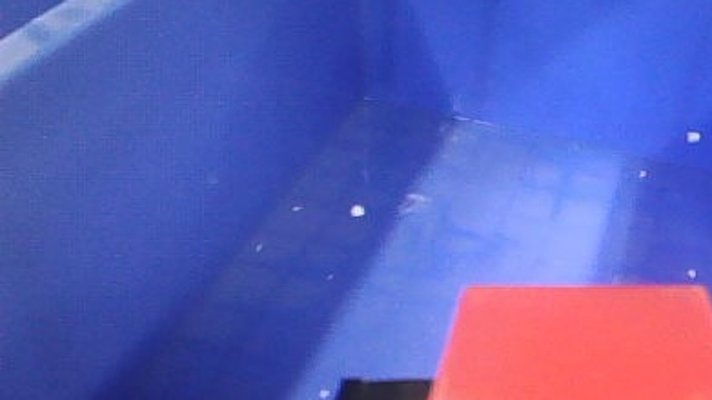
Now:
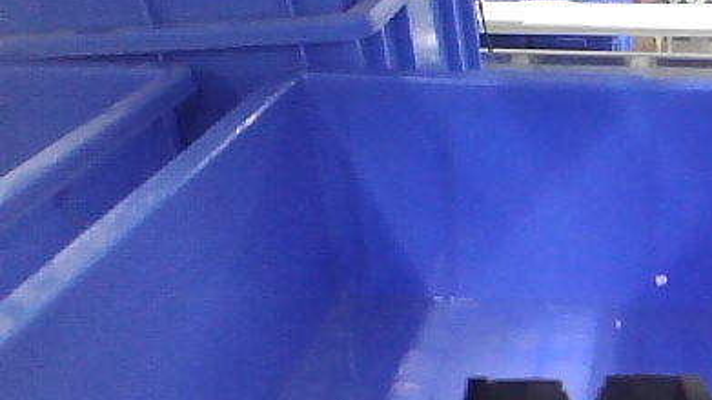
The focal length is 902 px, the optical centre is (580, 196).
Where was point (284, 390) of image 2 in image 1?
[298, 180]
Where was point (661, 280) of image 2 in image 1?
[694, 138]
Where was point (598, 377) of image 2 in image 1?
[615, 221]
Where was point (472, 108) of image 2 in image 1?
out of view
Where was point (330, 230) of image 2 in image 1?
[361, 27]
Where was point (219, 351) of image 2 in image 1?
[239, 127]
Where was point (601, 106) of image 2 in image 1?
out of view
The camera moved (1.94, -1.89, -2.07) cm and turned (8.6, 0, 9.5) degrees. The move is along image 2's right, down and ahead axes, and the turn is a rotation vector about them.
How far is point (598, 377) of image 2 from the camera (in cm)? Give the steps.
In image 1: (615, 221)
Lens distortion: small
Without the rotation = (615, 221) rotated by (-8.6, 0, -9.5) degrees = (631, 351)
Shift in x = 631 − 598 = 33 px
Pixels from centre = 631 − 580 = 51 px
Depth = (focal length × move right − pixels from centre × move ahead) / shift = (902 × 1.94 − 51 × (-2.07)) / 33 = (1749.88 − (-105.57)) / 33 = 1855.45 / 33 = 56.2 cm
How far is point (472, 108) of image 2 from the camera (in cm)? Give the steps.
In image 1: out of view, so can't triangulate
Depth ≈ 58.0 cm
